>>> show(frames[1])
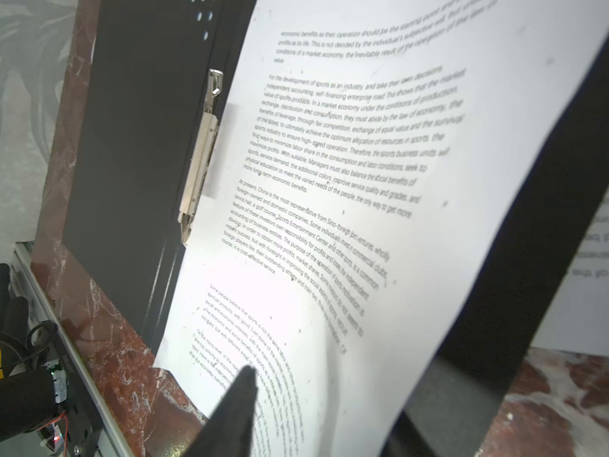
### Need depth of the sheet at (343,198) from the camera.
Around 14.8 centimeters.

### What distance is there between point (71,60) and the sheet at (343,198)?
roughly 48.3 centimeters

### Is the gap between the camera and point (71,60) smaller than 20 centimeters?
no

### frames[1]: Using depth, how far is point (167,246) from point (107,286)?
It comes to 12.3 centimeters.

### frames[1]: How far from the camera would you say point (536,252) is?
About 10.5 centimeters from the camera.

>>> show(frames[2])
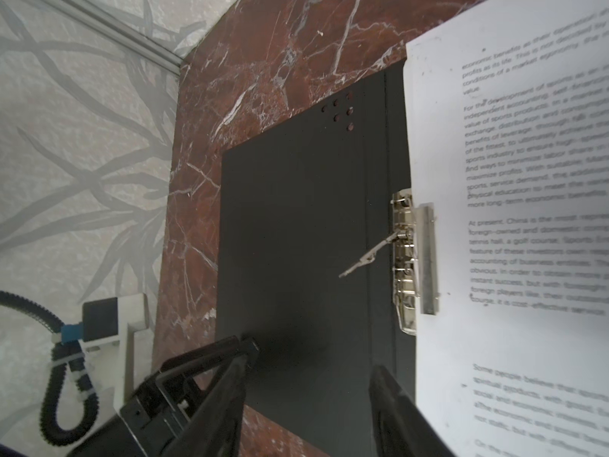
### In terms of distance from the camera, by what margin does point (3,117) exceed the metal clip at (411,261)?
It's 23.9 centimeters farther away.

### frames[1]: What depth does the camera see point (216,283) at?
19.9 centimeters, roughly.

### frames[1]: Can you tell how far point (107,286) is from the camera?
About 29.2 centimeters from the camera.

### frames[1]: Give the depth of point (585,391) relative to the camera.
9.8 centimeters.

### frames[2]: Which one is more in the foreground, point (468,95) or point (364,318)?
Should be point (468,95).

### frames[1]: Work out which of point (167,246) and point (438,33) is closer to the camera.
That's point (438,33).

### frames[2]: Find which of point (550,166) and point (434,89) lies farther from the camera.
The farther one is point (434,89).

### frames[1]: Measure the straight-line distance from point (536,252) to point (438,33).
About 10.4 centimeters, straight-line.

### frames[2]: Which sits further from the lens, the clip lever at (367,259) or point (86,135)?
The more distant is point (86,135).

